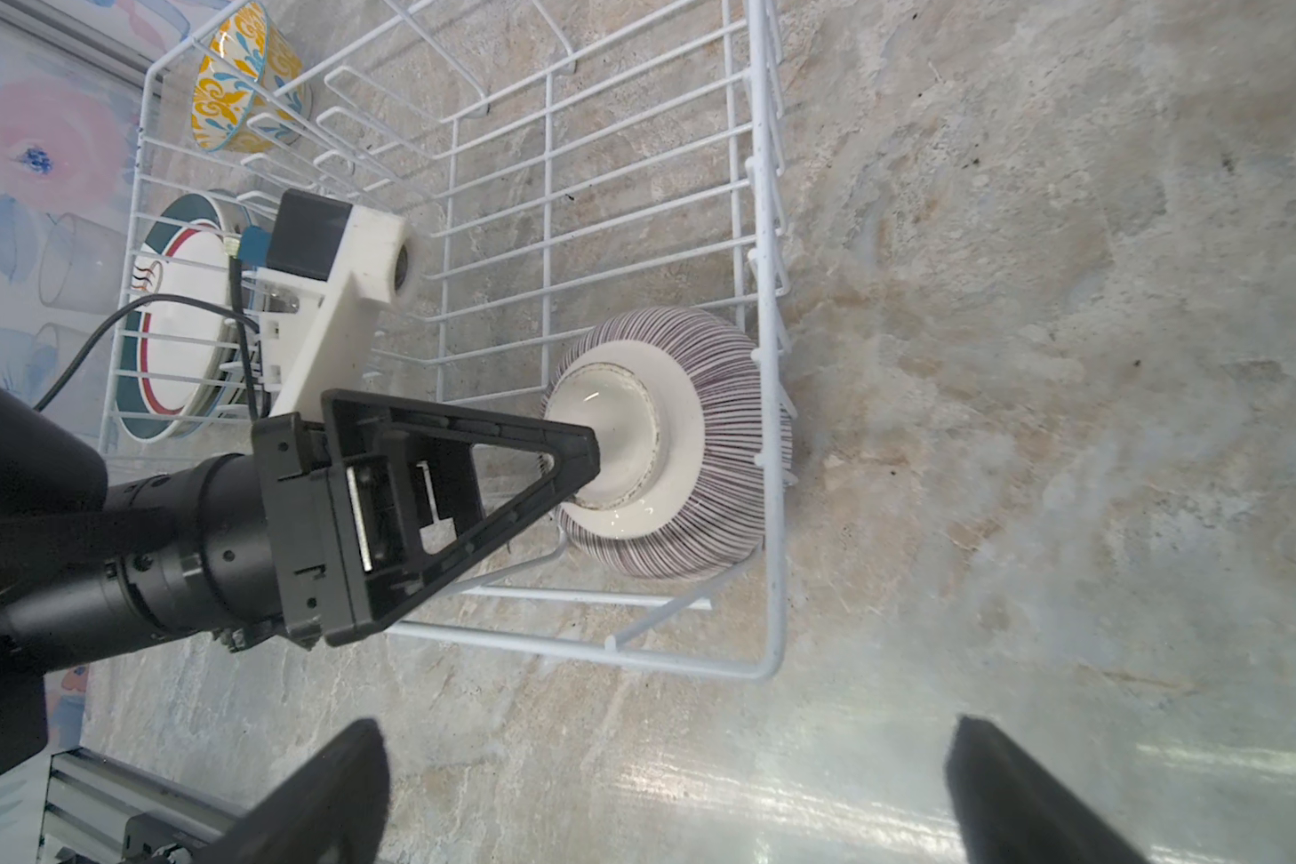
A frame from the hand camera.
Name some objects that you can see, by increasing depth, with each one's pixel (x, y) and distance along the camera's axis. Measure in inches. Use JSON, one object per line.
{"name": "white plate", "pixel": [138, 418], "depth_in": 20.2}
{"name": "yellow patterned cup", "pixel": [229, 112], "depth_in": 20.9}
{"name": "clear drinking glass", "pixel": [81, 267], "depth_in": 26.8}

